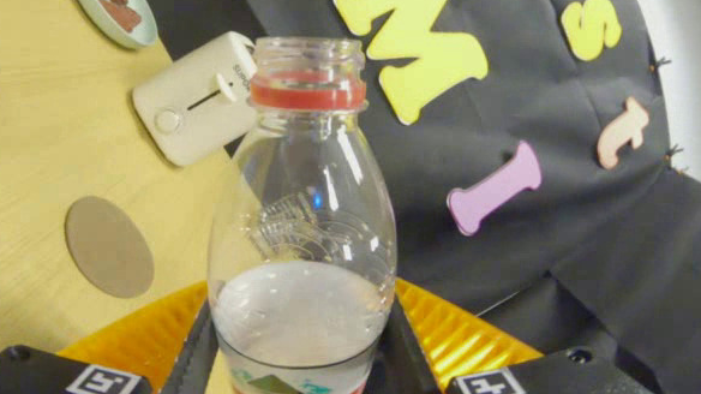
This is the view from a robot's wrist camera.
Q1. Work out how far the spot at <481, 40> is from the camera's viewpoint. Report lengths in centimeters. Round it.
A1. 84

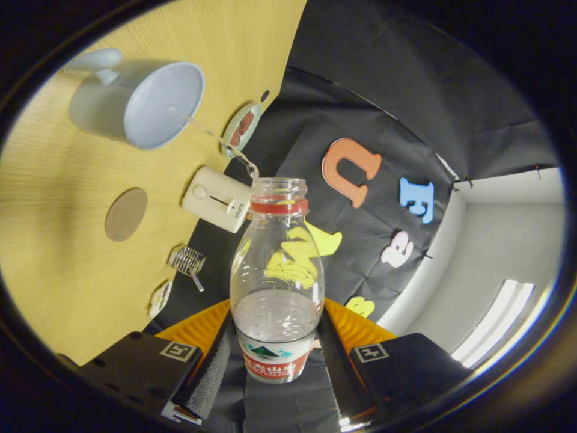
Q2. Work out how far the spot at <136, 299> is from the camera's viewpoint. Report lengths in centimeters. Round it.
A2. 37

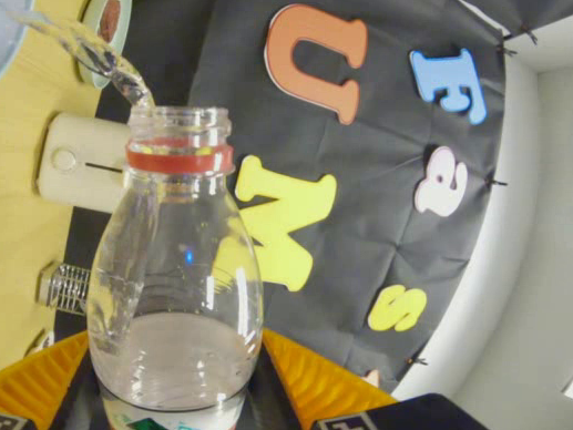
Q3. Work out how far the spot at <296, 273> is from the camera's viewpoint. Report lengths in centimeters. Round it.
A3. 100

